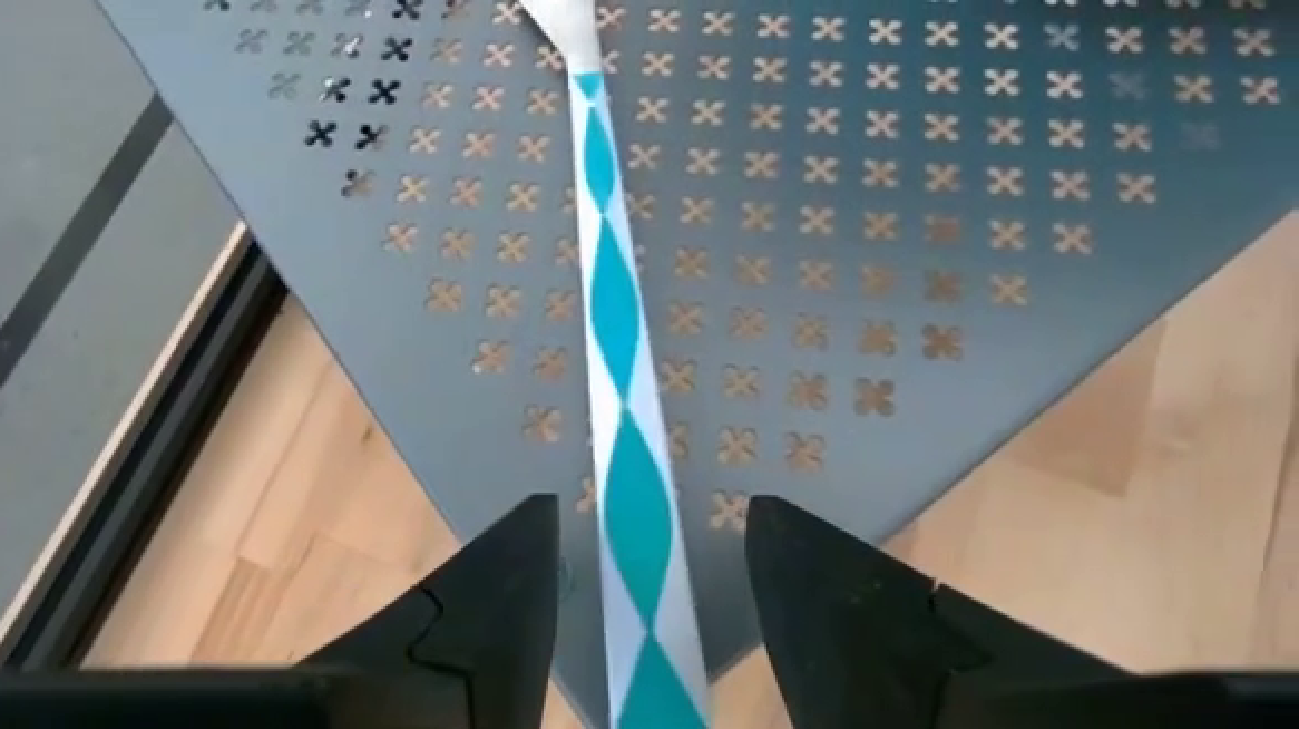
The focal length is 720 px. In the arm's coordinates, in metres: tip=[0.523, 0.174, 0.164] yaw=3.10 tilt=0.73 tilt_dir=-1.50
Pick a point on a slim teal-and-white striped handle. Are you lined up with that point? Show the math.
Slim teal-and-white striped handle: pixel (629, 449)
Where the gripper would land if lowered straight down: (658, 533)
Offset right in the picture ≈ -0.004 m
Offset up in the picture ≈ 0.014 m
Picture right, in the arm's axes = (cos(yaw), sin(yaw)) = (cos(3.10), sin(3.10)) = (-0.999, 0.042)
Picture up, in the arm's axes = (-sin(yaw), cos(yaw)) = (-0.042, -0.999)
Move = offset right × picture right + offset up × picture up = -0.004 × (-0.999, 0.042) + 0.014 × (-0.042, -0.999) = (0.003, -0.014) m
Goal = tip + move = (0.523, 0.174) + (0.003, -0.014) = (0.526, 0.160) m
Distance to move = √(0.003² + (-0.014)²) = 0.014 m
Lined up (within 0.02 m)? 0.014 < 0.02, so yes
